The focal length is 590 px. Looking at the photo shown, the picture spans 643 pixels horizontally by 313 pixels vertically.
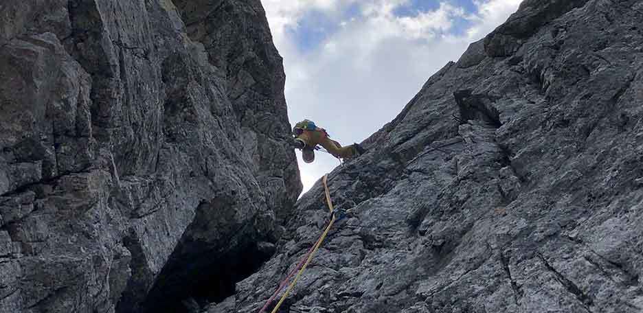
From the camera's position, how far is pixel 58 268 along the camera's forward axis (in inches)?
270

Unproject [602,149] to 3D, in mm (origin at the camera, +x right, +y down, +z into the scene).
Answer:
(3453, -80, 7258)

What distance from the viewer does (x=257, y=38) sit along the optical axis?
14.8m

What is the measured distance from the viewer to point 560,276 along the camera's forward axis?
6.02 metres

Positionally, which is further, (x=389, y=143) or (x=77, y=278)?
(x=389, y=143)

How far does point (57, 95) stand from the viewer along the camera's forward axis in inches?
283

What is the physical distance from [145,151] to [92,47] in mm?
2021

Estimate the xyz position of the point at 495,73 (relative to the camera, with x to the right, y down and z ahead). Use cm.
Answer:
(351, -167, 1191)

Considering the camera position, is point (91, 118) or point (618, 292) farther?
point (91, 118)

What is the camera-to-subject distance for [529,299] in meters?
6.07

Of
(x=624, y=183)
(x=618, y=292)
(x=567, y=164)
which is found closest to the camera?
(x=618, y=292)

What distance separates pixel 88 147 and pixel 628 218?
6.35m

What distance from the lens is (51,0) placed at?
24.2ft

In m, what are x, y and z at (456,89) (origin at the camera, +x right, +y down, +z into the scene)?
(3.06, -1.52, 13.41)

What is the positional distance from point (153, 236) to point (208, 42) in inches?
239

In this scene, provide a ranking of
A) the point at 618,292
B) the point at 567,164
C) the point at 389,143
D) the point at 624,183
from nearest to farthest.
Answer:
the point at 618,292, the point at 624,183, the point at 567,164, the point at 389,143

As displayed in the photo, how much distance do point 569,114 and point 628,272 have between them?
3.58 m

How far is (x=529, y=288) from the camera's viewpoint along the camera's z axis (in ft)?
20.4

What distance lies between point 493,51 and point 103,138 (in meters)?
8.69

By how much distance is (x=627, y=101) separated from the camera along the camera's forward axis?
7523 millimetres

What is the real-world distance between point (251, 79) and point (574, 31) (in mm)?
7631

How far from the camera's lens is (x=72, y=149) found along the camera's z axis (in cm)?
745

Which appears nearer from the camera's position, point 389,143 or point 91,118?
point 91,118
